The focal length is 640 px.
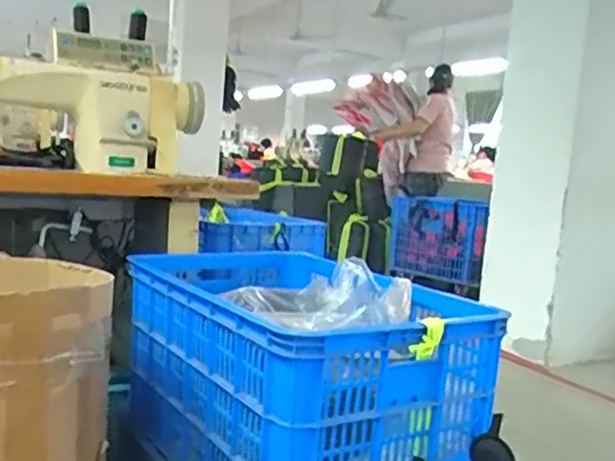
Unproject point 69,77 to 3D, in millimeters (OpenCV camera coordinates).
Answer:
(-489, -316, 1297)

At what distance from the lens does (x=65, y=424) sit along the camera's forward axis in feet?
2.322

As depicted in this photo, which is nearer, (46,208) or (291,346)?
(291,346)

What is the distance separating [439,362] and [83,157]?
2.750 feet

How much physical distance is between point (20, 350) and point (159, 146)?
0.789 meters

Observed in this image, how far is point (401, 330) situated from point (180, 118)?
0.793m

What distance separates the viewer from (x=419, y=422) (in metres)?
0.897

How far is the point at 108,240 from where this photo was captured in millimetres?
1553

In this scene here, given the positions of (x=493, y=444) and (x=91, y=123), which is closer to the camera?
(x=493, y=444)

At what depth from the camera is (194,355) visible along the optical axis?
3.238 feet

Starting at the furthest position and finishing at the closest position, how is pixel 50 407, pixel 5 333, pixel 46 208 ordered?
1. pixel 46 208
2. pixel 50 407
3. pixel 5 333

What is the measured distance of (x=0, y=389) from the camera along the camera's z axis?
615 millimetres

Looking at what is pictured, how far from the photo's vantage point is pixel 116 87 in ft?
4.306

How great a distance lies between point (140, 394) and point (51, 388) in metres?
0.500

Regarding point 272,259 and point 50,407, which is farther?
point 272,259

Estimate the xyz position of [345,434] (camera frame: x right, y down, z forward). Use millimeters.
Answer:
(48, 262, 829)

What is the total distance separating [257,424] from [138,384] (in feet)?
1.361

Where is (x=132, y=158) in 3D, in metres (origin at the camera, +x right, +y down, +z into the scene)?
(-0.368, -0.150, 1.330)

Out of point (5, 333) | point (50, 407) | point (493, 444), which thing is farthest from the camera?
point (493, 444)

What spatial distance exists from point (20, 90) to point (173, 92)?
1.060 ft

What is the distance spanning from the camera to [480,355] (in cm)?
95.1

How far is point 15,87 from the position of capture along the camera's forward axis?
1339 mm

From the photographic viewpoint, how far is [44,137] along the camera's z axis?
2.703 meters
